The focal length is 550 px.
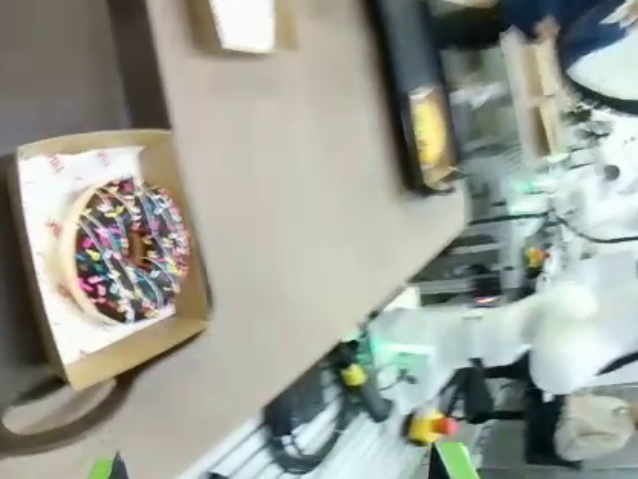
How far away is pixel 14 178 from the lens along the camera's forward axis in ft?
0.930

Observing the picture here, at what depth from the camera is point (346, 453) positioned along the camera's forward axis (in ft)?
2.942

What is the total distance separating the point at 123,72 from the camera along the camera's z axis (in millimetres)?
384

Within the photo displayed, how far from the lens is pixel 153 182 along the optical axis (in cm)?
38.2

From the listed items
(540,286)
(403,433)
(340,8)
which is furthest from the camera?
(540,286)

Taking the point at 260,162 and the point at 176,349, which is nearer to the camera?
the point at 176,349

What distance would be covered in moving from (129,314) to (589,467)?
4106 millimetres

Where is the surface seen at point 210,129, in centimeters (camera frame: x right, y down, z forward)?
(-9.5, -9.8, 47.8)

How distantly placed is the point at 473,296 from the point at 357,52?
204.6cm

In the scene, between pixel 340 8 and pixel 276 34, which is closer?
pixel 276 34

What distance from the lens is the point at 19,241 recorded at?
30.1 cm

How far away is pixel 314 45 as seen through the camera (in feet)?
2.187

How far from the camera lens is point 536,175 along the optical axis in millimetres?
2871

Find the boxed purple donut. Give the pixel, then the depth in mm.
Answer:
[129,250], 330 mm

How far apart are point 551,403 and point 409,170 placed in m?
2.515

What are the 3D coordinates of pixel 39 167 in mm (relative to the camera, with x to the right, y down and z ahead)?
(-165, -45, 299)

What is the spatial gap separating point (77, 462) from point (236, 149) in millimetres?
308

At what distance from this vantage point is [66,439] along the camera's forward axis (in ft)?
0.924
